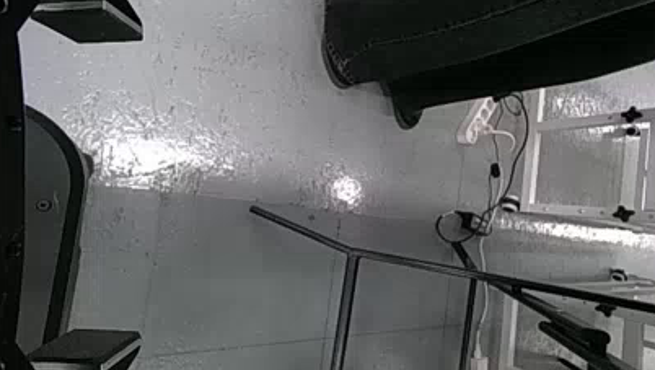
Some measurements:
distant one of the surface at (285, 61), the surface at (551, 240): The surface at (551, 240).
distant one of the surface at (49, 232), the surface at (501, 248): The surface at (501, 248).
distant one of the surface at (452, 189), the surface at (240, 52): The surface at (452, 189).
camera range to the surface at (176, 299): 655 millimeters.
